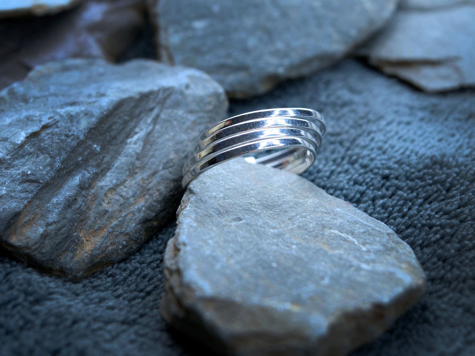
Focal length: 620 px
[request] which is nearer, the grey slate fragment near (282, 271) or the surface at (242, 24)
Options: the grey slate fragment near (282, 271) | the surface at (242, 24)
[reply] the grey slate fragment near (282, 271)
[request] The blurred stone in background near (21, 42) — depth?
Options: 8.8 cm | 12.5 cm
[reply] 12.5 cm
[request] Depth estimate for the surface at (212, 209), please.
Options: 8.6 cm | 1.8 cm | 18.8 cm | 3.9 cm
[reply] 8.6 cm
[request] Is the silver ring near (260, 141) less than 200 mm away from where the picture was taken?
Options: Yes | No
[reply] Yes
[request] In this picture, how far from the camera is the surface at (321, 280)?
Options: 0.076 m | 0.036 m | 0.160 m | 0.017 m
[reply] 0.076 m
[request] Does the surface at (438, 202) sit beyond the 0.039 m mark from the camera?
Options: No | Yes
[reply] Yes
